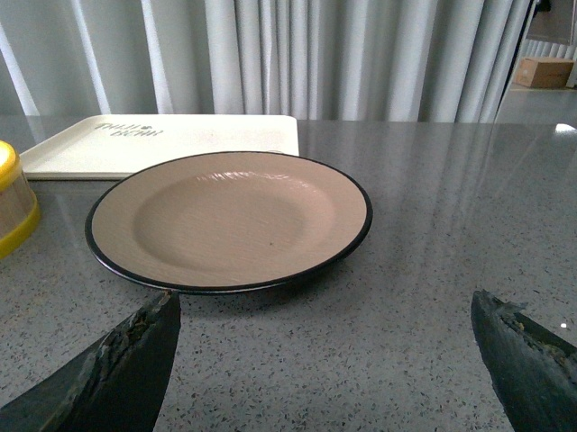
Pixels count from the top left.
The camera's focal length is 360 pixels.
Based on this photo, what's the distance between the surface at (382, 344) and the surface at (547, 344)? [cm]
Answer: My estimate is 16.8 centimetres.
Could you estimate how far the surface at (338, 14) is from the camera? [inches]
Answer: 25.1 inches, roughly.
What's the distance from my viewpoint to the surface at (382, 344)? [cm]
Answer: The surface at (382, 344) sits about 23.4 centimetres away.
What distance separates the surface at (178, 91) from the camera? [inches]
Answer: About 27.6 inches.
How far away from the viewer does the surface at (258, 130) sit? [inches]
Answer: I'd estimate 25.2 inches.
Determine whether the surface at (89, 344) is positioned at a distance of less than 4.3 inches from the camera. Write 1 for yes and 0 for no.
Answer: 0
